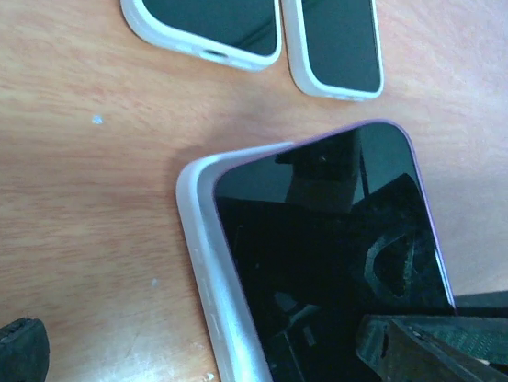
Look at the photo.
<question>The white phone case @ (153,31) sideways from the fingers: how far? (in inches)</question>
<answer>Probably 0.9 in to the left.</answer>
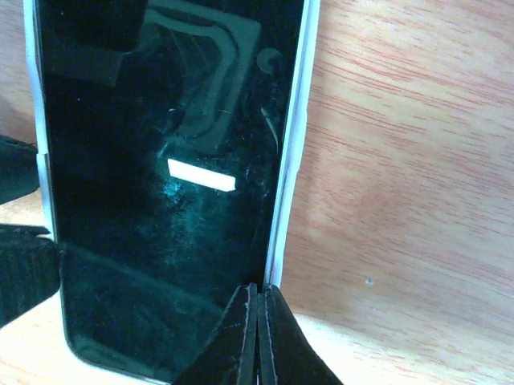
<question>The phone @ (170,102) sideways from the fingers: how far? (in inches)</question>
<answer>Probably 0.9 in to the left.</answer>
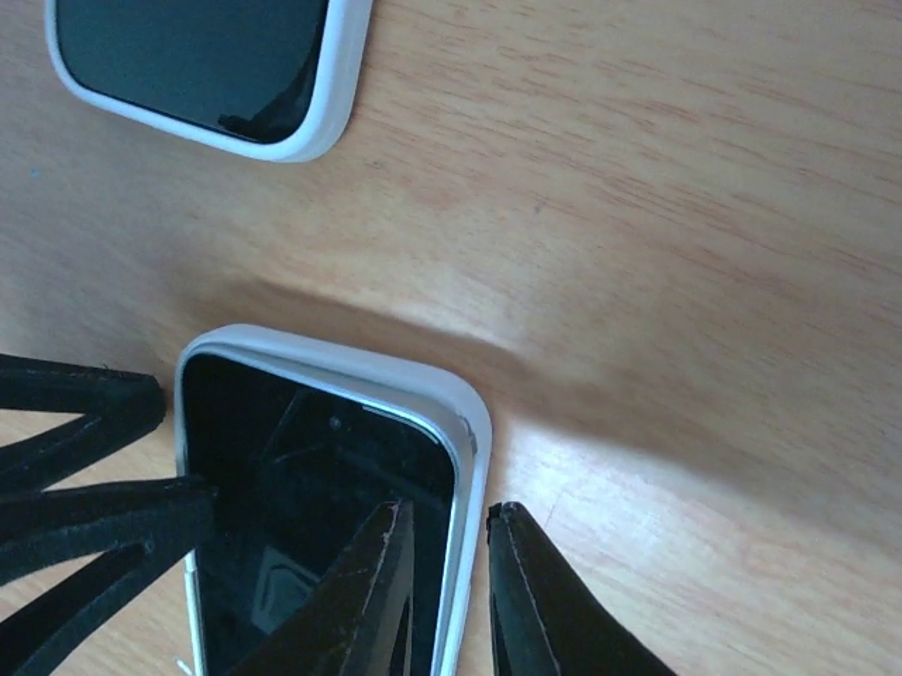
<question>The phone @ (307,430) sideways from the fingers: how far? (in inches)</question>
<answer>Probably 1.2 in to the left.</answer>
